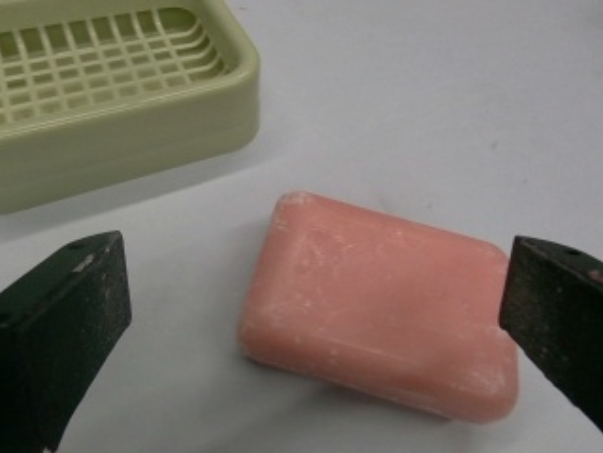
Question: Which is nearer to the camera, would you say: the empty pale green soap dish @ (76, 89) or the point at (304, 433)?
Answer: the point at (304, 433)

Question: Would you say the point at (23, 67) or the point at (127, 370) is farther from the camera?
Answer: The point at (23, 67) is more distant.

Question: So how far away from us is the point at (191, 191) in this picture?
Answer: 15.8 centimetres, roughly.

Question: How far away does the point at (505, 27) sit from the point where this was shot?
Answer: 25.9 centimetres.

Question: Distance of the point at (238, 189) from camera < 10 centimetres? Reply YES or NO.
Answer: NO

